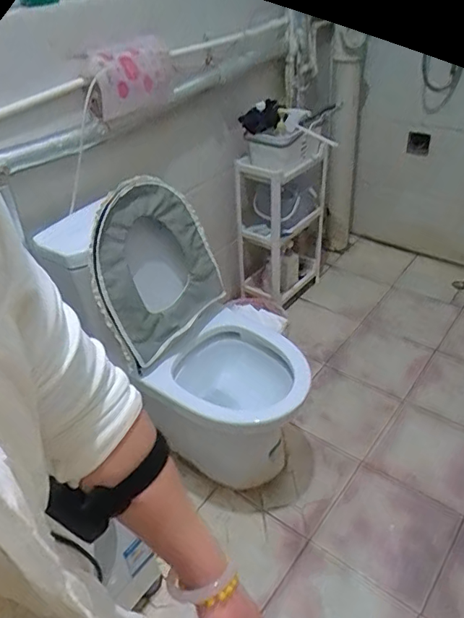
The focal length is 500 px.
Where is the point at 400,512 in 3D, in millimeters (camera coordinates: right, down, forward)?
(488, 591, 1442)

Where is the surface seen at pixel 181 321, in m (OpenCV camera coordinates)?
(-0.151, 0.037, 1.471)

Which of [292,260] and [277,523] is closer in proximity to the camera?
[277,523]

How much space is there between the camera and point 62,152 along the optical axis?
4.449 ft

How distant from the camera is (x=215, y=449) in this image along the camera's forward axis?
1318mm

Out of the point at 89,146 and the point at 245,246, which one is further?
the point at 245,246

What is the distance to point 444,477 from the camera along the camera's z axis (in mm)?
1515

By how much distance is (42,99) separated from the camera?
4.497ft

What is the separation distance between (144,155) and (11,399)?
1450 millimetres

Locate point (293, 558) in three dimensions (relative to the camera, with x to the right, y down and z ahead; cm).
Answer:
(17.0, 68.8, 136.6)

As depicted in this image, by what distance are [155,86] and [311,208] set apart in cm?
85.7

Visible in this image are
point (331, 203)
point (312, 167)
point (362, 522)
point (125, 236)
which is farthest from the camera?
point (331, 203)

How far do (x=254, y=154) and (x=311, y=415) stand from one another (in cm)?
100.9

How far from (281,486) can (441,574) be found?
480mm

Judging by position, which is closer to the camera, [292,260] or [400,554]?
[400,554]

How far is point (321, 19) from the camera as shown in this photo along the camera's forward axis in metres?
2.216

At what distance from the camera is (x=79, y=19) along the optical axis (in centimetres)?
132.0

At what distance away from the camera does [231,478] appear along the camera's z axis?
4.910 feet

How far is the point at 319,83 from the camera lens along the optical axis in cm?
222.9

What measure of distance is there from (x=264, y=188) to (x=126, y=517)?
1.661 metres

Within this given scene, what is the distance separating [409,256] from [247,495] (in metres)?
1.659

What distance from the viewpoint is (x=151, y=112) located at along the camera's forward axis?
5.107 feet

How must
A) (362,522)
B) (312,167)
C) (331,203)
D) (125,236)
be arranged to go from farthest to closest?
(331,203)
(312,167)
(362,522)
(125,236)
